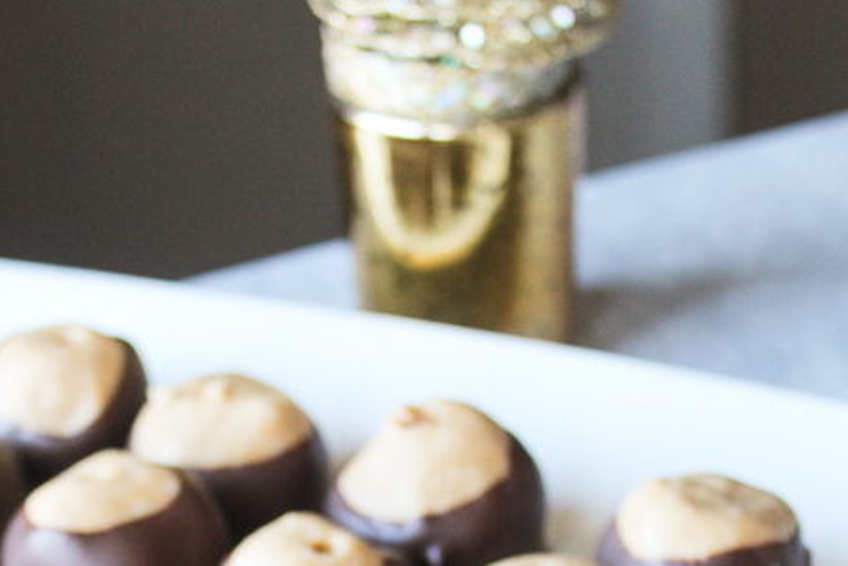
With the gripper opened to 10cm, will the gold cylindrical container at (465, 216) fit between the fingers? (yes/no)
yes

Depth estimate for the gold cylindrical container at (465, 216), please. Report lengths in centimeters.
around 48.5cm

